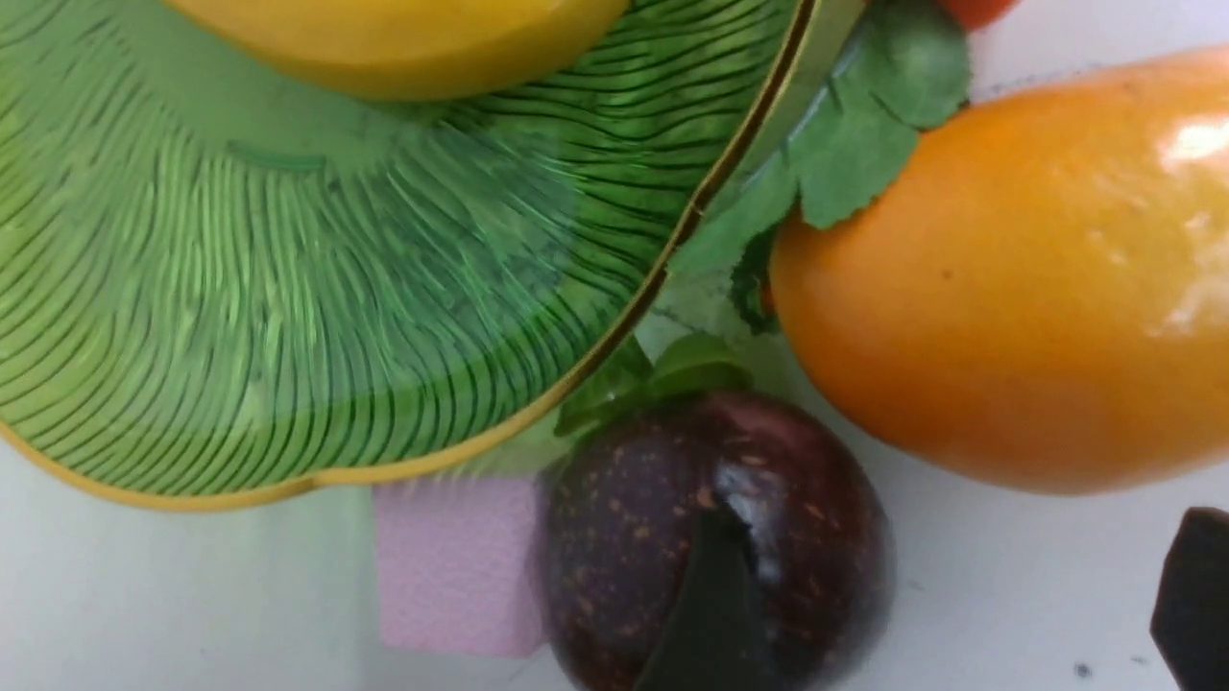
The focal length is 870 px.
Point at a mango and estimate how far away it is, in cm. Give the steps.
Pixel: (1009, 287)
Edges: (999, 99), (999, 485)
Size in pixels = 485 − 99 = 386 px
Physical size ≈ 5.8 cm
Depth = focal length × physical size / size in pixels = 870 × 5.8 / 386 = 13.1 cm
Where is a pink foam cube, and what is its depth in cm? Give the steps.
Pixel: (457, 567)
Edges: (456, 479), (460, 652)
Size in pixels = √((460 − 456)² + (652 − 479)²) = 173 px
Physical size ≈ 3.5 cm
Depth = focal length × physical size / size in pixels = 870 × 3.5 / 173 = 17.6 cm
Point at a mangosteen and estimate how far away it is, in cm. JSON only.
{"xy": [633, 536], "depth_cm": 13.2}
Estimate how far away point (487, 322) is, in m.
0.18
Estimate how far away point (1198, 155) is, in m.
0.11
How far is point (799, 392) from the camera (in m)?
0.17
